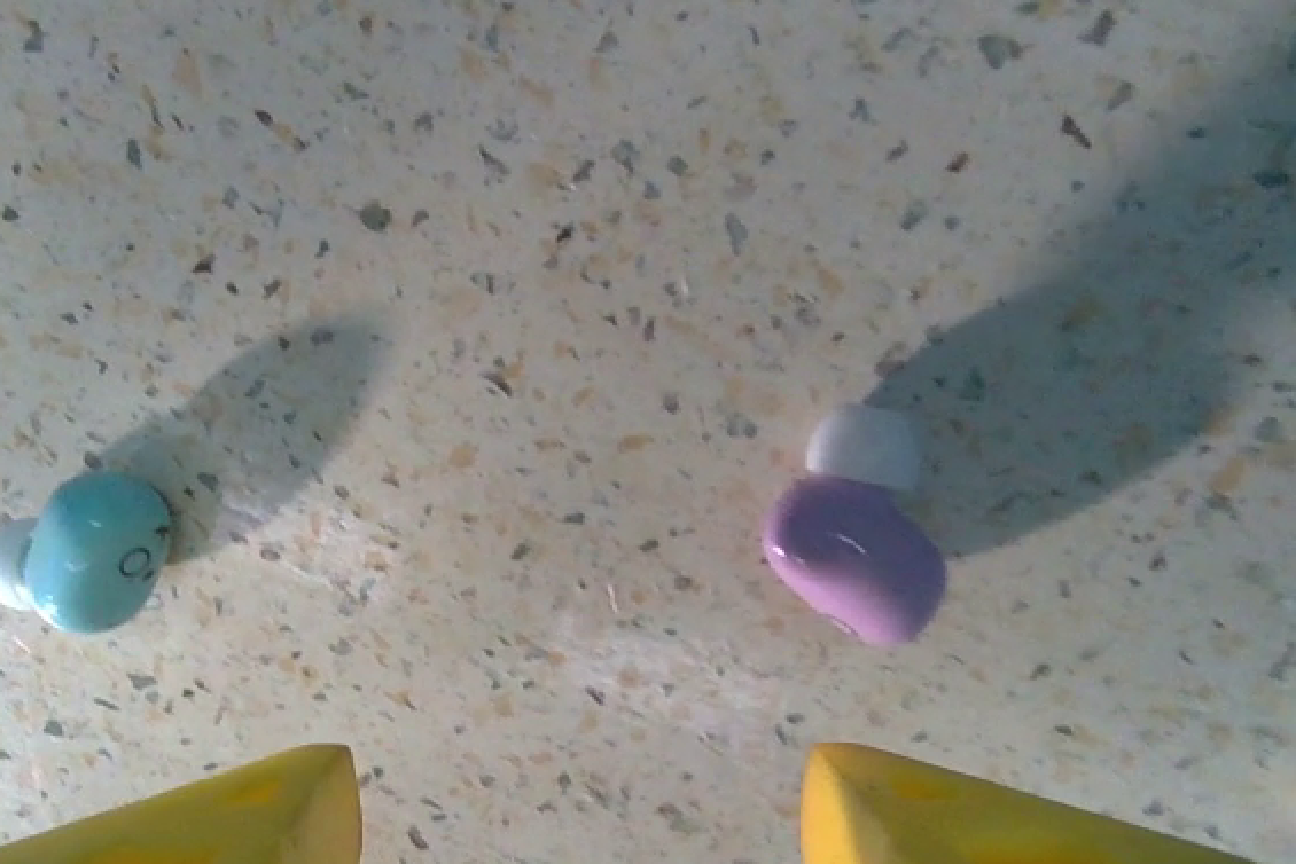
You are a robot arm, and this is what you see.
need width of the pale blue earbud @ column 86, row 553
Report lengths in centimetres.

1.7 centimetres.

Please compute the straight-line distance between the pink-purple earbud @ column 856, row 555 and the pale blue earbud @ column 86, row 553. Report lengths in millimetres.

91 millimetres.

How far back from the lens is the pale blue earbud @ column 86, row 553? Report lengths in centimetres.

10.7 centimetres.

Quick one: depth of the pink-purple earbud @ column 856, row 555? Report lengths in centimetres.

10.2 centimetres.

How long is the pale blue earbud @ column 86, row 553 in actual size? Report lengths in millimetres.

24 millimetres.

